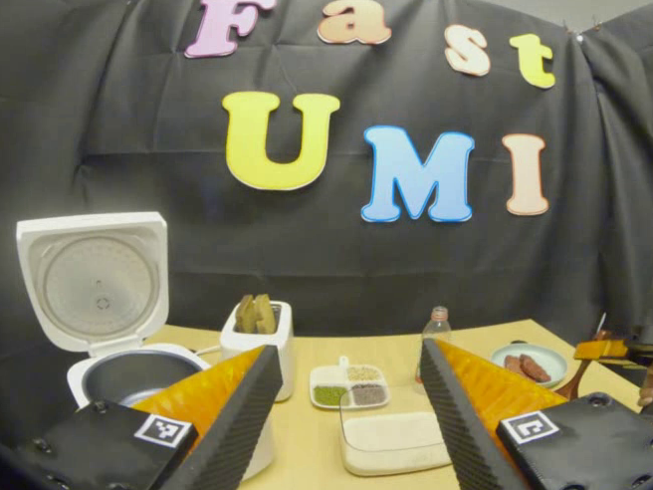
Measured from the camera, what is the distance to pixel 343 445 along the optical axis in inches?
18.26

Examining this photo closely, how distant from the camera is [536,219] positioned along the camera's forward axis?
3.103ft

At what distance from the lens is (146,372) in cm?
49.0

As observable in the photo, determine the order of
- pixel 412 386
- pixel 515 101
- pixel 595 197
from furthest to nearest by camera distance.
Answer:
pixel 515 101
pixel 595 197
pixel 412 386

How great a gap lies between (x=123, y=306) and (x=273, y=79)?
0.831 m

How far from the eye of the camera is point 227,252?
948 millimetres

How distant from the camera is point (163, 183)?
2.900 feet

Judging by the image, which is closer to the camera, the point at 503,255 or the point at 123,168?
the point at 123,168

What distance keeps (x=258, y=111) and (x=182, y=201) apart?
39.1 cm

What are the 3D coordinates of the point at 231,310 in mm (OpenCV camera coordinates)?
(-310, 246, 989)

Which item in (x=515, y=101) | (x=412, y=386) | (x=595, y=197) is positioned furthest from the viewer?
(x=515, y=101)

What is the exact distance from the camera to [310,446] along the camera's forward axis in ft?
1.571

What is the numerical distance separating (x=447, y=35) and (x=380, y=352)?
1.191 metres

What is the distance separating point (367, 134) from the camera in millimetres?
896

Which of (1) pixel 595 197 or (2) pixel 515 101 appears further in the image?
(2) pixel 515 101

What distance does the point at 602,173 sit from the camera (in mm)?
711

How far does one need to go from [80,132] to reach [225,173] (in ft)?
1.881

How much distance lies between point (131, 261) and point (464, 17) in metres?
1.313

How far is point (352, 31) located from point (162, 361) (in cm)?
116.5

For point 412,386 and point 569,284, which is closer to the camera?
point 412,386

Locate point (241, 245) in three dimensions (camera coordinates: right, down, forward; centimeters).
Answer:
(-26.0, 0.5, 94.7)

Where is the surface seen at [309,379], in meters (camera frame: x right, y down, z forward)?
(-0.046, 0.371, 0.705)

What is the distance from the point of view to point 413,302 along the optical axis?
3.323 feet
